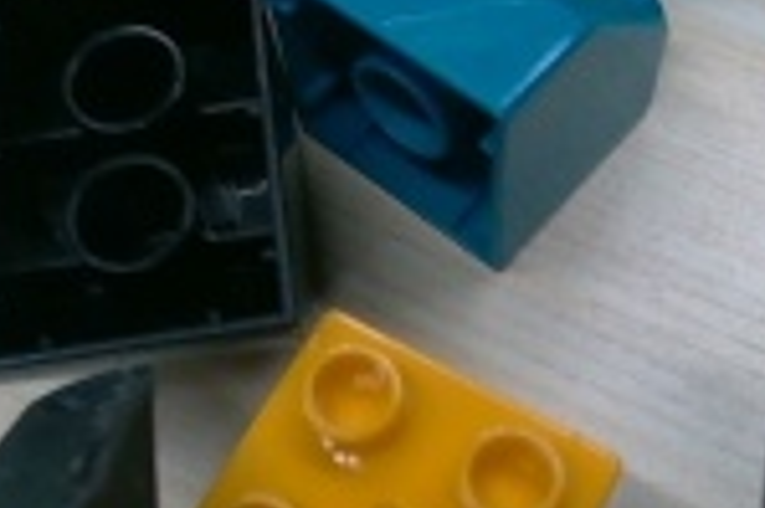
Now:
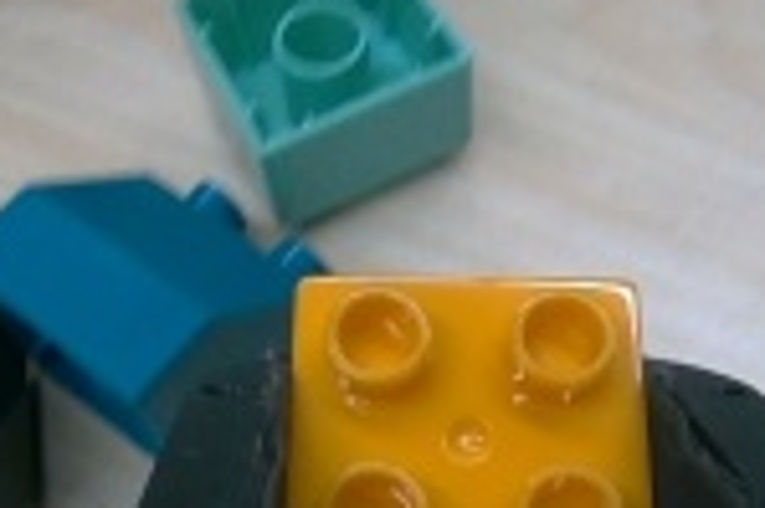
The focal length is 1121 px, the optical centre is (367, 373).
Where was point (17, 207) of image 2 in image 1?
out of view
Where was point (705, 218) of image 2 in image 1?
out of view
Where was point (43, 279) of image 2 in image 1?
out of view
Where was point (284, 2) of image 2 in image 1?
out of view
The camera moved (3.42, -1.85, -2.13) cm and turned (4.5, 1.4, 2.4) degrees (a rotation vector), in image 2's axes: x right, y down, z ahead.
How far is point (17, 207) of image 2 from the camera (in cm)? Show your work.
In image 1: out of view, so can't triangulate
Depth ≈ 13.4 cm
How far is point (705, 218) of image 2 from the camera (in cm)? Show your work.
In image 1: out of view, so can't triangulate
Depth ≈ 16.2 cm
